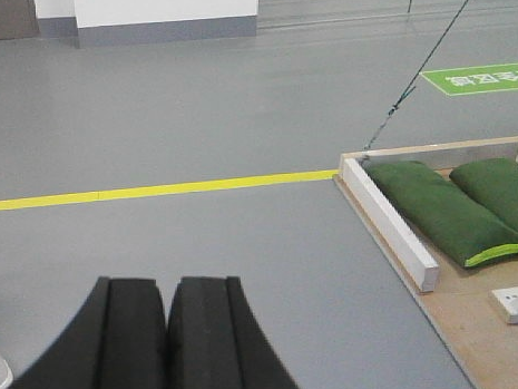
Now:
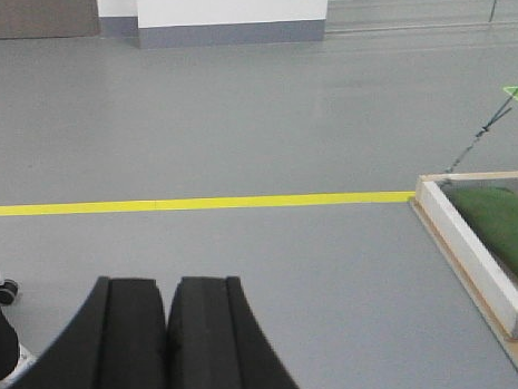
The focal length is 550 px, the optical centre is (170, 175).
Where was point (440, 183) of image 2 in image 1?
[360, 159]
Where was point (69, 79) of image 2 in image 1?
[9, 80]
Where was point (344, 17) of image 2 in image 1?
[275, 12]
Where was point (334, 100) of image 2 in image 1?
[266, 90]
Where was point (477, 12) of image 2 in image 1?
[396, 4]
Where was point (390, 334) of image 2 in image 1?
[317, 297]
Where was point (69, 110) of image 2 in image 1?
[10, 110]
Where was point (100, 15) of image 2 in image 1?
[38, 16]
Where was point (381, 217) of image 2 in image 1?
[309, 194]
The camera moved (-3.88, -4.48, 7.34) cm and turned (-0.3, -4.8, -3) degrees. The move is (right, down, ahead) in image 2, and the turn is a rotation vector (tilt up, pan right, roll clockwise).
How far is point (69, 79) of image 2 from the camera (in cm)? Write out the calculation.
In image 1: (9, 80)
Lens distortion: small
Without the rotation = (9, 80) rotated by (0.3, 4.8, 3) degrees = (63, 72)
Shift in y = 72 - 79 = -7 px, too small to triangulate
Estimated depth: about 262.3 cm
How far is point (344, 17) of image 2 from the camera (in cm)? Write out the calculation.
In image 1: (275, 12)
Lens distortion: small
Without the rotation = (275, 12) rotated by (0.3, 4.8, 3) degrees = (333, 13)
Shift in x = 333 - 344 = -11 px
Pixels from centre = 333 - 170 = 163 px
Depth = (focal length * move right - pixels from centre * move ahead) / shift = (550 * (-3.88) - 163 * 7.34) / (-11) = (-2134 - 1196.42) / (-11) = -3330.42 / (-11) = 302.8 cm
